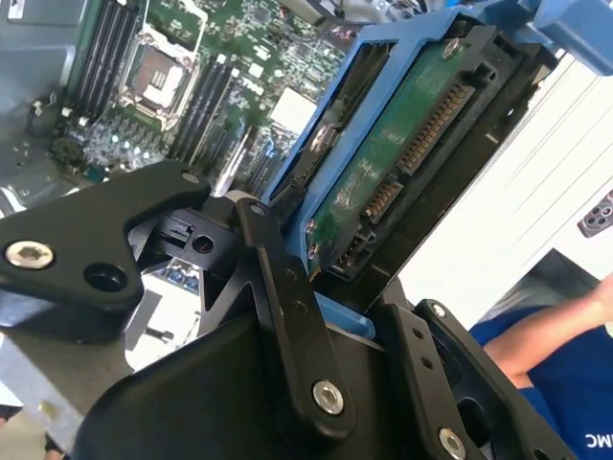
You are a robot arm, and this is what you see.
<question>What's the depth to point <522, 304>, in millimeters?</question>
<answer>Roughly 1005 mm from the viewpoint.</answer>
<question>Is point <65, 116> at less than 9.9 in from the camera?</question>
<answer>no</answer>
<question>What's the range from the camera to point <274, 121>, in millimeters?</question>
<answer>It's roughly 470 mm from the lens.</answer>
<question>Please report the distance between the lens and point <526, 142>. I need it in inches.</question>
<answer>Close to 20.4 in.</answer>
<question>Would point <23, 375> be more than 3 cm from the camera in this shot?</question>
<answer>yes</answer>
